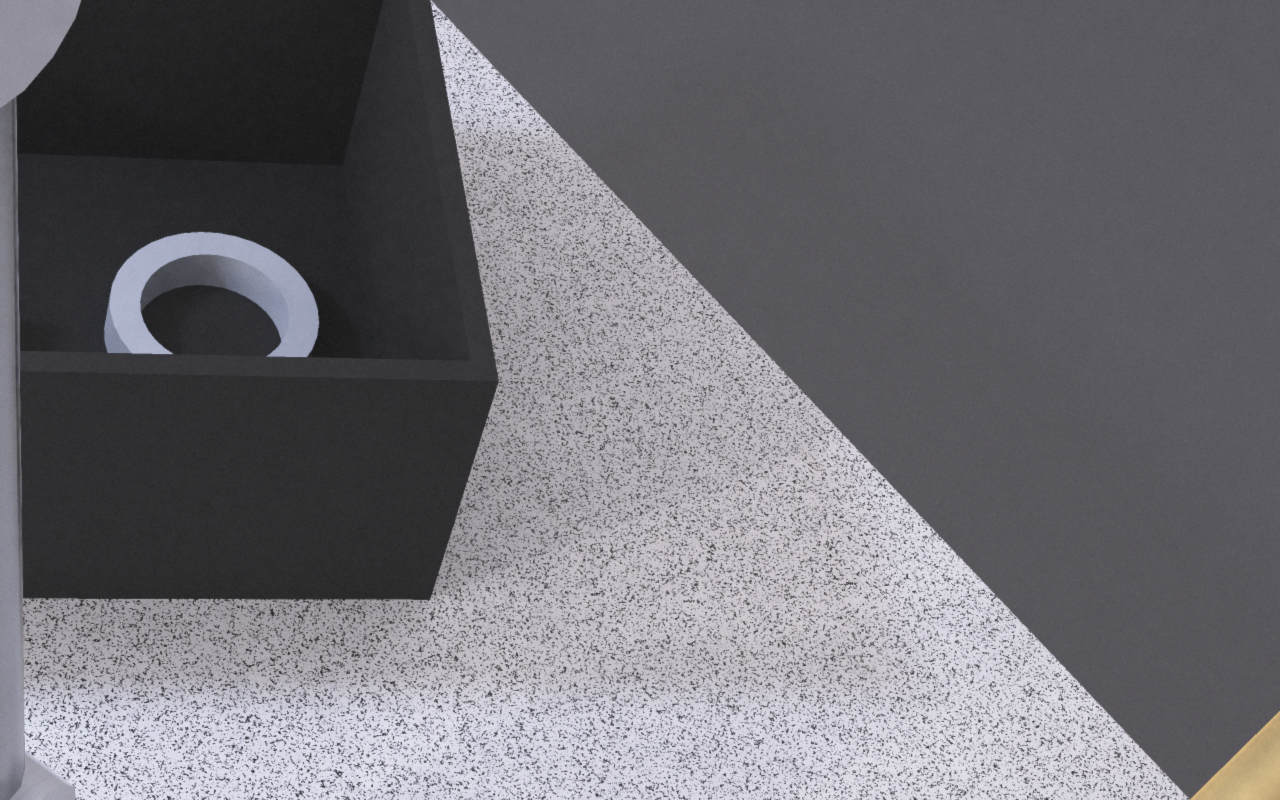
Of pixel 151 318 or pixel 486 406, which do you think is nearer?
pixel 486 406

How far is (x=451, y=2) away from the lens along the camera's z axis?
3.02 metres

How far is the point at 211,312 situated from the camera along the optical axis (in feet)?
5.99

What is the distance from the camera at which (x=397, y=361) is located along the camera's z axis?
161.0cm

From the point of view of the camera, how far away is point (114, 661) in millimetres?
1675

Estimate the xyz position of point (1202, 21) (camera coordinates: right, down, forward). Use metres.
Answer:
(0.516, -0.347, 3.235)

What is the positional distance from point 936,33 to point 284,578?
1552 millimetres

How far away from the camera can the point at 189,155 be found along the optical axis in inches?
74.27

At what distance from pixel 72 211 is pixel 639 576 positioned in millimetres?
357

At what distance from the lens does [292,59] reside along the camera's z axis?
1.84 metres

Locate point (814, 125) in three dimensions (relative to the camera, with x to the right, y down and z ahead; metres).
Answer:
(0.150, -0.236, 3.027)

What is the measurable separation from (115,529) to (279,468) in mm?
85

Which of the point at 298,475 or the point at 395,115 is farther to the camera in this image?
the point at 395,115

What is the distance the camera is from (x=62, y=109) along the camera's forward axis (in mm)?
1843

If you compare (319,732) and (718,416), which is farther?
(718,416)

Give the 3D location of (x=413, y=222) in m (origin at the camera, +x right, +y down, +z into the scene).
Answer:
(-0.112, -0.088, 1.741)

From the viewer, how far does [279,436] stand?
5.320ft

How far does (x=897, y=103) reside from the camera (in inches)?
120.83

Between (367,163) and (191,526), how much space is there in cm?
27.0

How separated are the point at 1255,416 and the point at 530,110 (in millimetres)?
1122

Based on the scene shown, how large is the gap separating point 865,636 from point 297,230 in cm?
37.3
